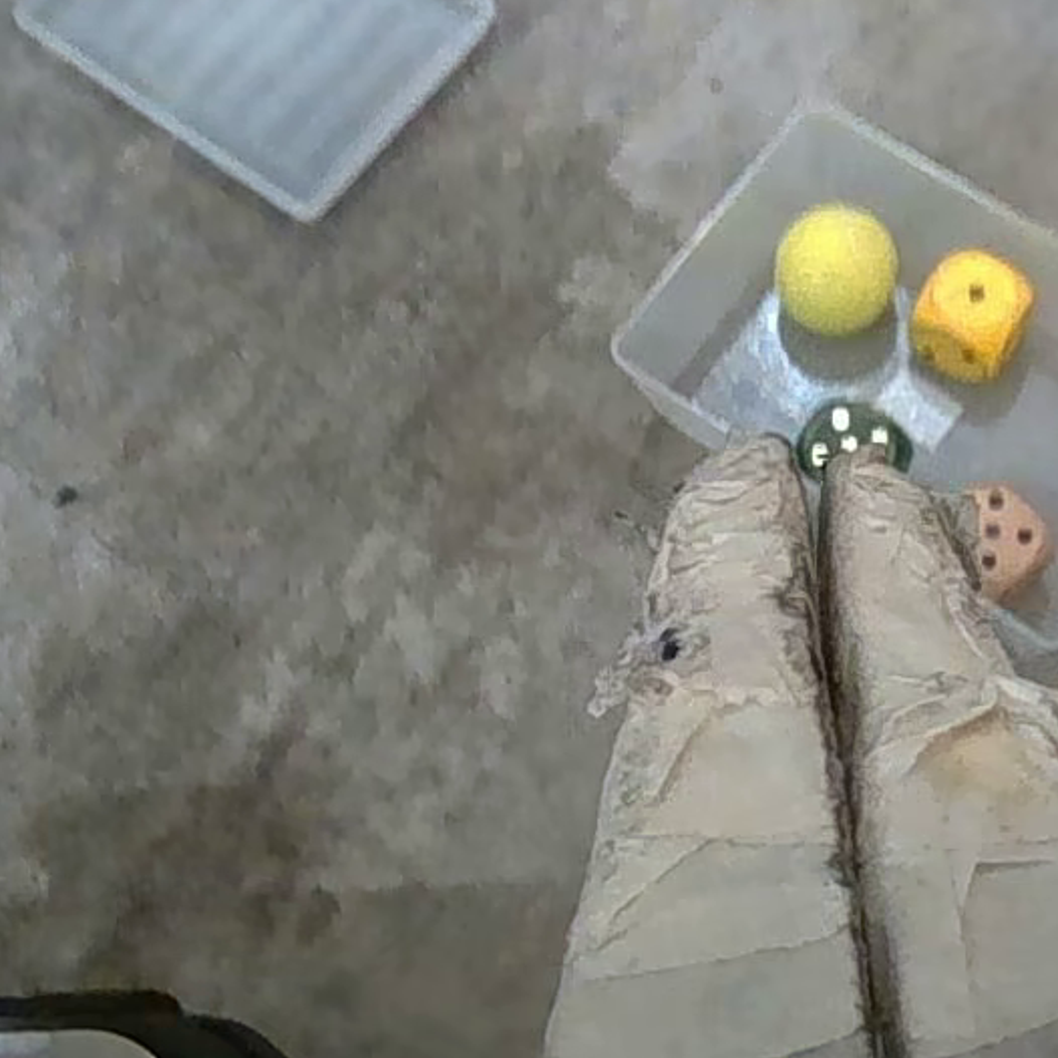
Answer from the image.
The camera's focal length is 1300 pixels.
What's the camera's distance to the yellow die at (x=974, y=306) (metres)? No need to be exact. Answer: ~0.64 m
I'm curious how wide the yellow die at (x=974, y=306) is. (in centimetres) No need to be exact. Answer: ~5 cm
